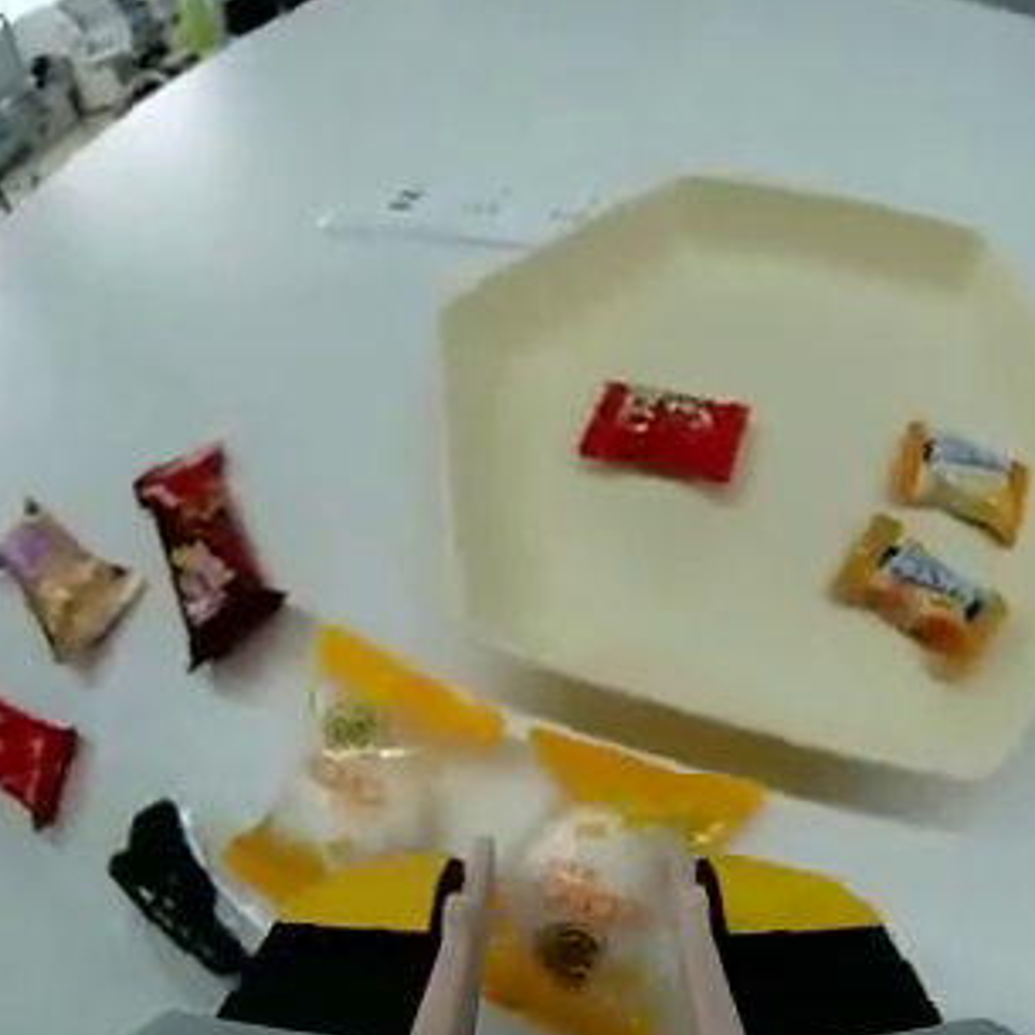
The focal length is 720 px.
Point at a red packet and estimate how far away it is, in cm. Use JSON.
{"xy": [663, 432], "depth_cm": 19.9}
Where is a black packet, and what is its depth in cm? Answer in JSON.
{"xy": [178, 877], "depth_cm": 14.7}
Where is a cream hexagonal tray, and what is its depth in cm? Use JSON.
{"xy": [788, 296], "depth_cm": 23.9}
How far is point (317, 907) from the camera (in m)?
0.08
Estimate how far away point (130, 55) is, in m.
2.76
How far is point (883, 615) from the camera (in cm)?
17.0
